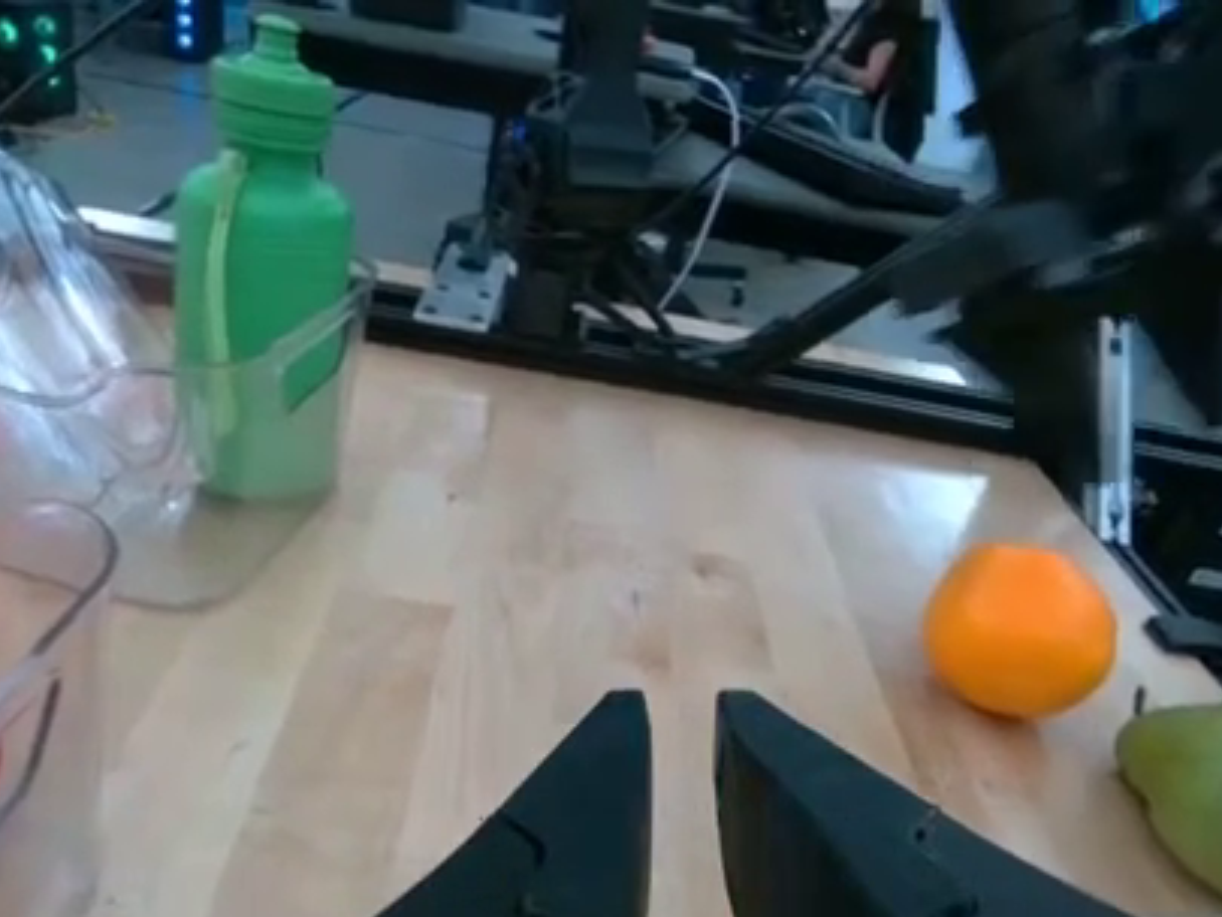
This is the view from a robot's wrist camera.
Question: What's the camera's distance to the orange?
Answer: In this image, the depth of the orange is roughly 15.1 inches.

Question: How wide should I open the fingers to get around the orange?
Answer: Edge to edge, the orange spans 2.9 inches.

